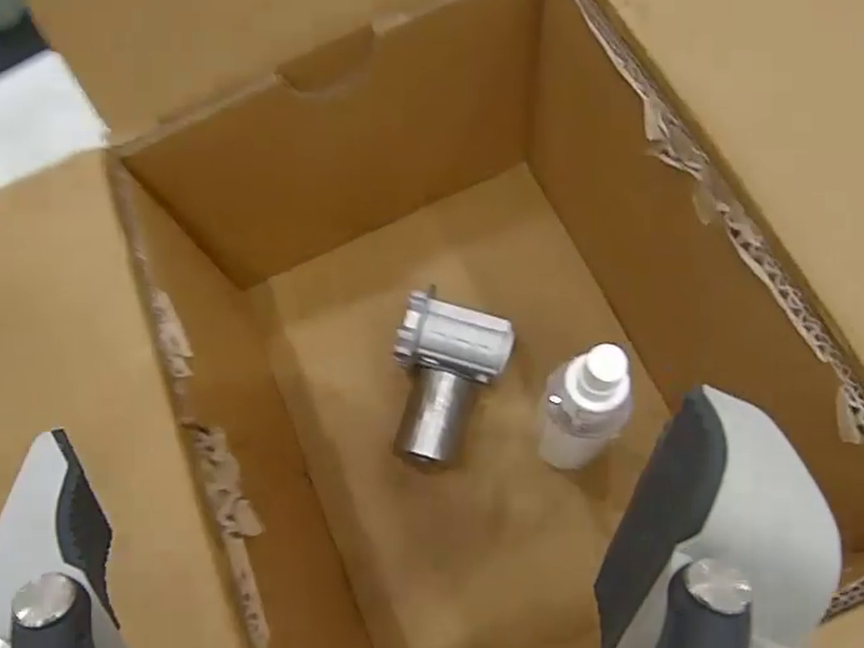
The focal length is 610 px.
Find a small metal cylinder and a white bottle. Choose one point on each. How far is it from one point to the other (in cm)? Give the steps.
Small metal cylinder: pixel (442, 397), depth ≈ 34.3 cm
White bottle: pixel (587, 405), depth ≈ 25.6 cm
Offset across the image ≈ 5.6 cm
Depth offset = 34.3 − 25.6 = 8.7 cm
Straight-line distance = √(offset across the image² + depth offset²) = √(5.6² + 8.7²) = 10.3 cm
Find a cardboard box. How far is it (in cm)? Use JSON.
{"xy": [725, 130], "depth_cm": 23.1}
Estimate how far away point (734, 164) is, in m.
0.227
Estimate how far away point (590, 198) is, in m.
0.343
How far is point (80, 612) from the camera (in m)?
0.079
